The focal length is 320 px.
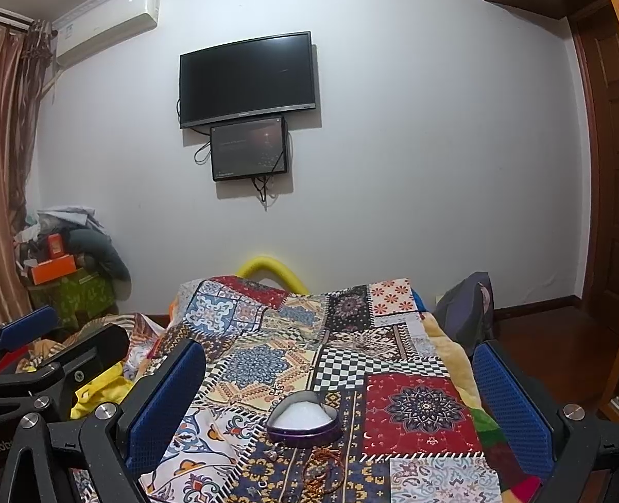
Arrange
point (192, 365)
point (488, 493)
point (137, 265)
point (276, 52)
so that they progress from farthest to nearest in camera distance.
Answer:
point (137, 265) → point (276, 52) → point (488, 493) → point (192, 365)

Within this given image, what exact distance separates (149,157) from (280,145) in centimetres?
78.0

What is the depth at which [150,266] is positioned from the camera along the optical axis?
1.737 meters

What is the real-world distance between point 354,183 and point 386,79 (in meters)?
0.580

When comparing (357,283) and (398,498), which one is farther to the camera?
(357,283)

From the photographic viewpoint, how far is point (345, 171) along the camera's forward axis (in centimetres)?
155.6

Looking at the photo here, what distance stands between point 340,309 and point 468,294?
84.4cm

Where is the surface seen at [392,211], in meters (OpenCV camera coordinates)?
(0.423, -0.208, 1.582)

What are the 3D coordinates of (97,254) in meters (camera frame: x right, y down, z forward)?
(-1.235, 0.013, 1.554)

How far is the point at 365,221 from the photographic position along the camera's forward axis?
63.15 inches

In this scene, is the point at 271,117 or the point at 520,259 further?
the point at 520,259

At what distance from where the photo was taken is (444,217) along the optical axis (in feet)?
5.150

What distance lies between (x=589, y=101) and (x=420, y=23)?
1.161 meters

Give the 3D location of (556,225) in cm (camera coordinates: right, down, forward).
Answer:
(151.9, -16.4, 152.9)

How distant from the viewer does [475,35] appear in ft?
4.322

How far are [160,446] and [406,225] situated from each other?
1625 millimetres

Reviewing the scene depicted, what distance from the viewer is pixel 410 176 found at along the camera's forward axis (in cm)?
153.7

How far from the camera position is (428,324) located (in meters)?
0.796

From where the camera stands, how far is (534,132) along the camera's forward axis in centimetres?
141.5

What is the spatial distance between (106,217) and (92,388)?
1.433m

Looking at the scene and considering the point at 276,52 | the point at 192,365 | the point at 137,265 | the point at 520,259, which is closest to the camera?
the point at 192,365

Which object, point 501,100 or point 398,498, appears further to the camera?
point 501,100

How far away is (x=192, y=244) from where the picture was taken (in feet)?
5.551
